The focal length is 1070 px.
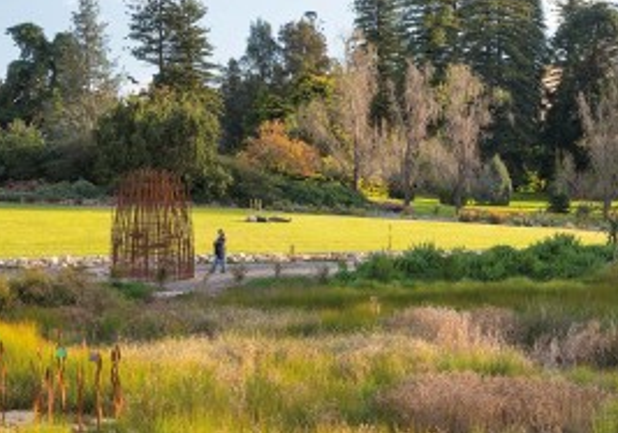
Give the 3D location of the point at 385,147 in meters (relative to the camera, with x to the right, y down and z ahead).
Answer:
(4.03, -3.68, 56.99)

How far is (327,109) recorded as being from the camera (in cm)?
6282

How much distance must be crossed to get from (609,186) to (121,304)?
41088 mm

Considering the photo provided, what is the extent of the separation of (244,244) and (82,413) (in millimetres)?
21515

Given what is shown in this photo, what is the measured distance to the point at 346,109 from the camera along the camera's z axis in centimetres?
5755

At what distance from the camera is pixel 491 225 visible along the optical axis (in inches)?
1689

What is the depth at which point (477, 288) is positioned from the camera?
1876 cm

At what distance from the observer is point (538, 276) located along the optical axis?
20912 mm

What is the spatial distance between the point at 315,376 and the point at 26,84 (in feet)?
214

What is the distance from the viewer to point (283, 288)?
62.7 feet

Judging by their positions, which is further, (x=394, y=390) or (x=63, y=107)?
(x=63, y=107)

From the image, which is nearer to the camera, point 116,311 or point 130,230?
point 116,311

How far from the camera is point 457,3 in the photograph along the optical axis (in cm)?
7543

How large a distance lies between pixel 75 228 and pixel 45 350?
70.6 ft

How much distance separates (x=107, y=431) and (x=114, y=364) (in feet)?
3.03

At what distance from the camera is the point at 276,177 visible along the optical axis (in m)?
53.5

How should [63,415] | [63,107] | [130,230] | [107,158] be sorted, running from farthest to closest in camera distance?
[63,107]
[107,158]
[130,230]
[63,415]

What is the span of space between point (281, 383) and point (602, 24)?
62.4 metres

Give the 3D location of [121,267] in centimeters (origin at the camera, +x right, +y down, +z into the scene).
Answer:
(-399, 108, 2255)

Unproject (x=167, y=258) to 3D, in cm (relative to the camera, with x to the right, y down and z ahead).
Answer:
(-309, 91, 2324)

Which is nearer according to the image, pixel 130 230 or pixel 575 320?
pixel 575 320

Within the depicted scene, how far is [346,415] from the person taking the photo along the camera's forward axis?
9.09m

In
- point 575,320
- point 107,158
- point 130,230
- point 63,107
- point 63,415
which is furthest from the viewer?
point 63,107
